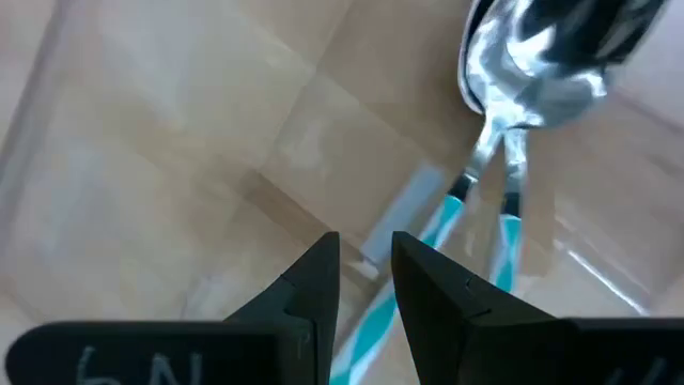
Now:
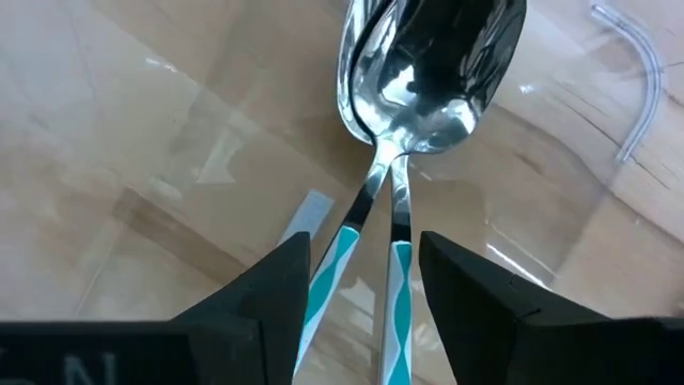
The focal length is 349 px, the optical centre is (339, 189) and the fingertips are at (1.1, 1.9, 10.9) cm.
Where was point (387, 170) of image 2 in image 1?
[497, 142]
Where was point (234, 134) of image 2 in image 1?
[337, 114]
